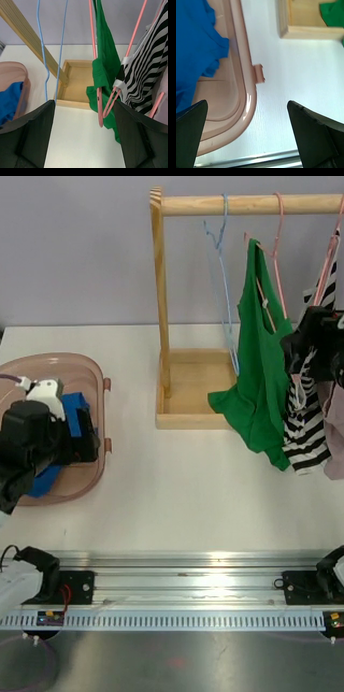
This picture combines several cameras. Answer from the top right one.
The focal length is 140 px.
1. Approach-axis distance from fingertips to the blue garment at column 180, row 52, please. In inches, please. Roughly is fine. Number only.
6
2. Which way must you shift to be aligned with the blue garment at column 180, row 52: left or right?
left
